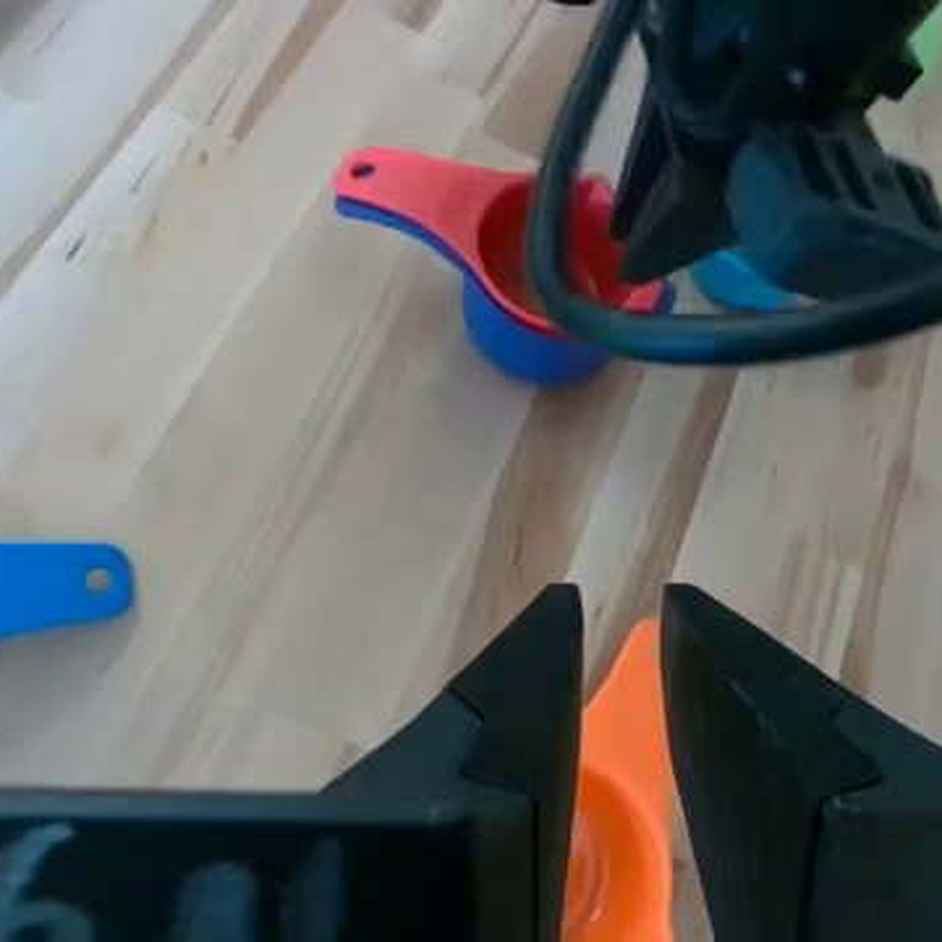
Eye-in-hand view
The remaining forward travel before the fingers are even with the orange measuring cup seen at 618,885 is 0.14 m.
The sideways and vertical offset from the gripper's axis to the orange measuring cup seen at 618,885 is 0.01 m right and 0.19 m down.
